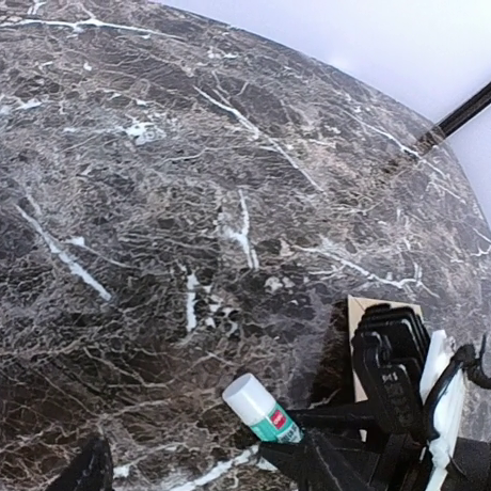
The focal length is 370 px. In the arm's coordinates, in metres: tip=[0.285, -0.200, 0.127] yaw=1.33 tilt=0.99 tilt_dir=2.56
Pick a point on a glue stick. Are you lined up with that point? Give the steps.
Glue stick: pixel (246, 395)
Going straight down, the gripper lands at: (115, 443)
Offset right in the picture ≈ 0.071 m
Offset up in the picture ≈ 0.029 m
Picture right, in the arm's axes = (cos(yaw), sin(yaw)) = (cos(1.33), sin(1.33)) = (0.238, 0.971)
Picture up, in the arm's axes = (-sin(yaw), cos(yaw)) = (-0.971, 0.238)
Move = offset right × picture right + offset up × picture up = 0.071 × (0.238, 0.971) + 0.029 × (-0.971, 0.238) = (-0.011, 0.076) m
Target = tip + move = (0.285, -0.200) + (-0.011, 0.076) = (0.274, -0.124) m
Length of the move = √((-0.011)² + 0.076²) = 0.077 m
Lined up (within 0.02 m)? 0.077 ≥ 0.02, so no
